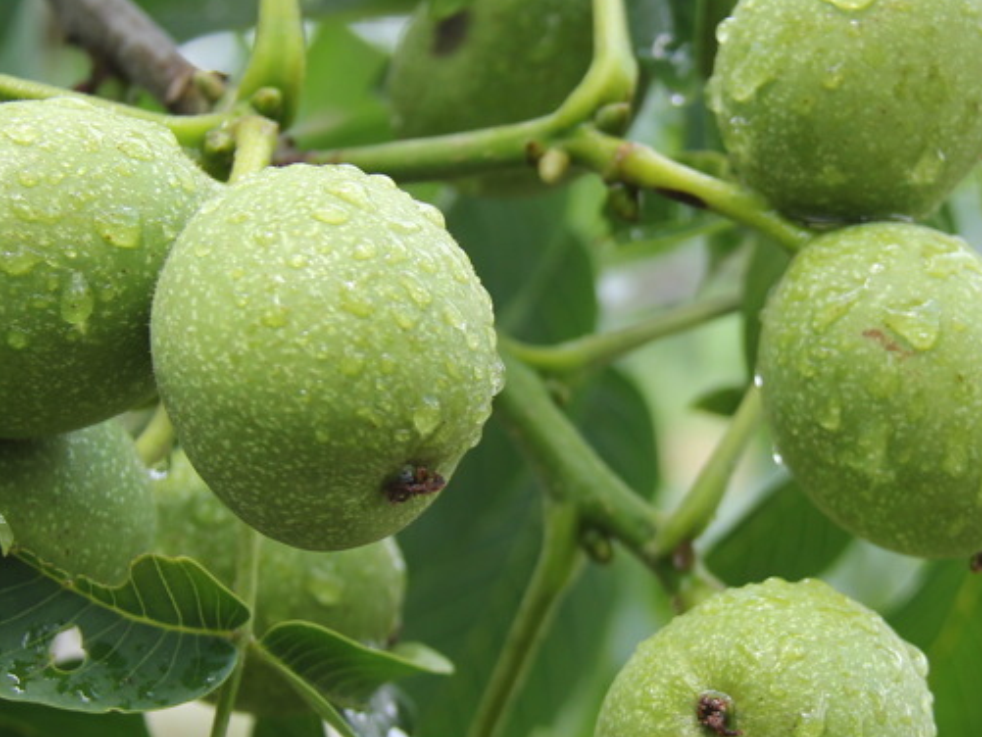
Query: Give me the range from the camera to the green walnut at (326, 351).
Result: 30.1 centimeters.
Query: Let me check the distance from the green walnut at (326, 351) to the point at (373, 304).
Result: 0.8 centimeters.
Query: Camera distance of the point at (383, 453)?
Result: 30.5 centimeters.
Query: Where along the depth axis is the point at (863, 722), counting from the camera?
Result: 33.0 centimeters.
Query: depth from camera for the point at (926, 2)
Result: 34.4 centimeters.
